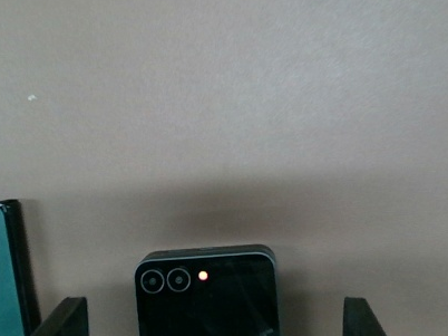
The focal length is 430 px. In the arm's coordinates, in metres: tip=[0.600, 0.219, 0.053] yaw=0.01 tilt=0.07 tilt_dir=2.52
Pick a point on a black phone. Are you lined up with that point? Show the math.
Black phone: at (208, 301)
Spot straight below the gripper: (228, 265)
Error right in the picture: about -0.010 m
Error up in the picture: about -0.018 m
Picture right, in the arm's axes = (cos(yaw), sin(yaw)) = (cos(0.01), sin(0.01)) = (1.000, 0.010)
Picture up, in the arm's axes = (-sin(yaw), cos(yaw)) = (-0.010, 1.000)
Move = error right * picture right + error up * picture up = -0.010 * (1.000, 0.010) + (-0.018) * (-0.010, 1.000) = (-0.010, -0.018) m
Target = tip + move = (0.600, 0.219) + (-0.010, -0.018) = (0.590, 0.201) m
Length of the move = sqrt((-0.010)^2 + (-0.018)^2) = 0.021 m
Lined up (within 0.02 m)? 0.021 >= 0.02, so no
